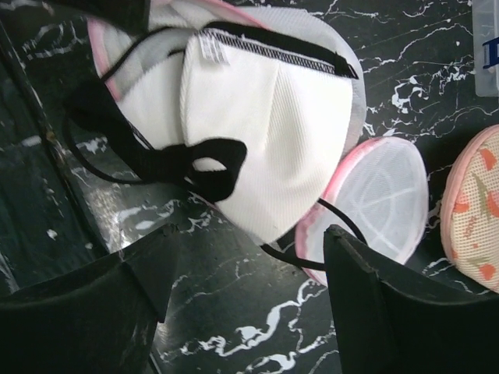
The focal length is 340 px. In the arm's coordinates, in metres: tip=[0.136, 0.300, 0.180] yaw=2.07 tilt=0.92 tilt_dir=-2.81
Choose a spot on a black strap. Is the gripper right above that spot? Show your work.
Black strap: at (284, 257)
Going straight down, the gripper lands at: (217, 214)
Gap right in the picture ≈ 0.062 m
Gap up in the picture ≈ -0.041 m
Picture right, in the arm's axes = (cos(yaw), sin(yaw)) = (cos(2.07), sin(2.07)) = (-0.479, 0.878)
Picture up, in the arm's axes = (-sin(yaw), cos(yaw)) = (-0.878, -0.479)
Move = gap right × picture right + gap up × picture up = 0.062 × (-0.479, 0.878) + (-0.041) × (-0.878, -0.479) = (0.006, 0.074) m
Target = tip + move = (0.136, 0.300) + (0.006, 0.074) = (0.142, 0.374) m
Distance to move = √(0.006² + 0.074²) = 0.074 m
Lined up (within 0.02 m)? 0.074 ≥ 0.02, so no
